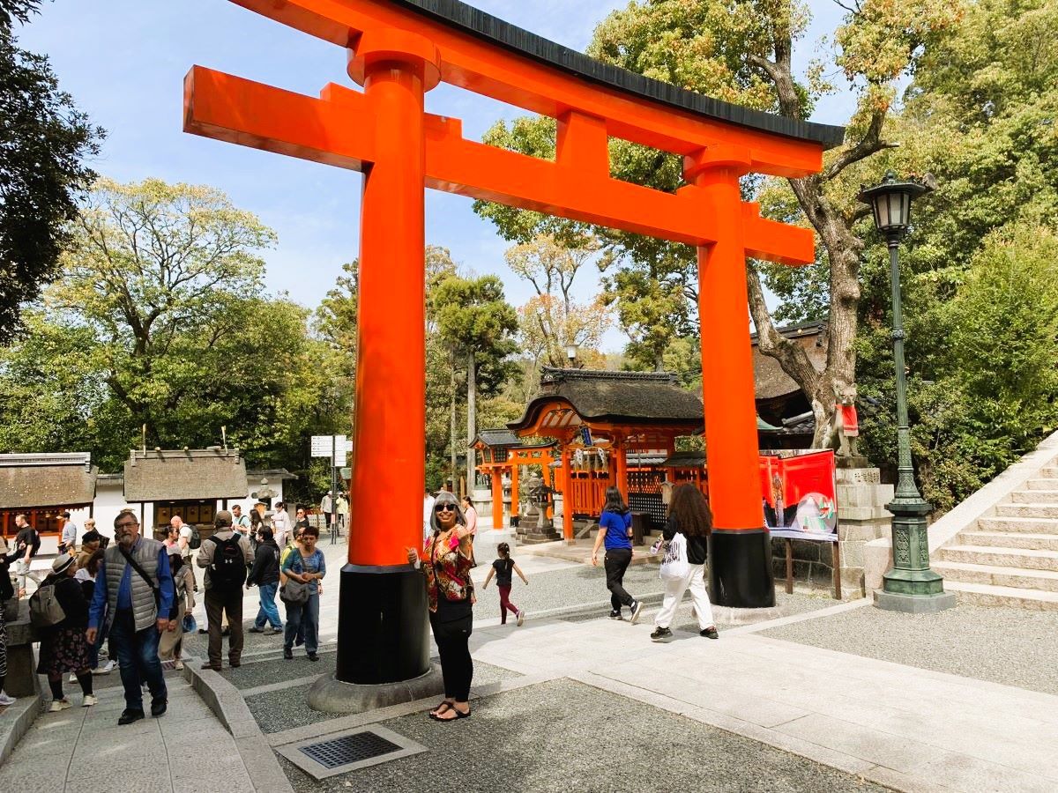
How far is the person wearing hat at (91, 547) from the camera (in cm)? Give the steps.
Opposite edges: (93, 530), (84, 569)
Physical span ≈ 38.2 cm
Span in the image = √((93 - 84)² + (569 - 530)²) = 40 px
Focal length ≈ 690 px
Distance = focal length · physical span / span in the image = 690 · 38.2 / 40 = 659.0 cm
